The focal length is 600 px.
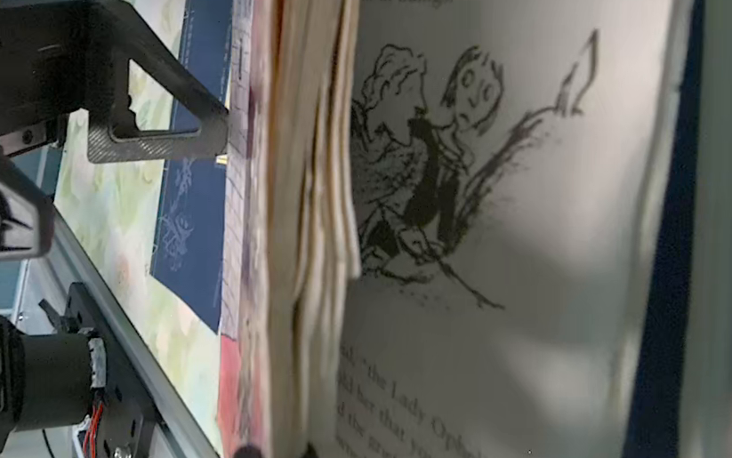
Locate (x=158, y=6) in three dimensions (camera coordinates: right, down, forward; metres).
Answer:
(-0.162, -0.162, 0.435)

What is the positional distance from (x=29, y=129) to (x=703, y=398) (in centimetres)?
21.1

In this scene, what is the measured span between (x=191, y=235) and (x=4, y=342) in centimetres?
17.2

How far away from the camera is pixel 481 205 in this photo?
0.349 ft

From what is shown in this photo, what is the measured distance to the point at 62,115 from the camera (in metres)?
0.215

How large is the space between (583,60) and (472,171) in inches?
1.00

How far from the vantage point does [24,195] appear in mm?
126

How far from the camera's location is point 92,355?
0.435 metres

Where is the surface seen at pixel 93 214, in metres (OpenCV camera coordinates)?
(-0.247, -0.011, 0.518)

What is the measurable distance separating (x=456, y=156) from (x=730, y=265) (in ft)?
0.272

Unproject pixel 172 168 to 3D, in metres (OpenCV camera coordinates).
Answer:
(-0.126, -0.036, 0.376)

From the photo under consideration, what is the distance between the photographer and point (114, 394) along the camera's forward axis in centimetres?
42.1

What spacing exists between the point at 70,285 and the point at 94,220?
0.059 meters

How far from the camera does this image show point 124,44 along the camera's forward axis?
201mm

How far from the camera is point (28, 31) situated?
180mm

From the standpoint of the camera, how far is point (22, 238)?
5.18 inches

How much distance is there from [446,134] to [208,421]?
278 millimetres

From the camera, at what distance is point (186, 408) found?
0.366 meters
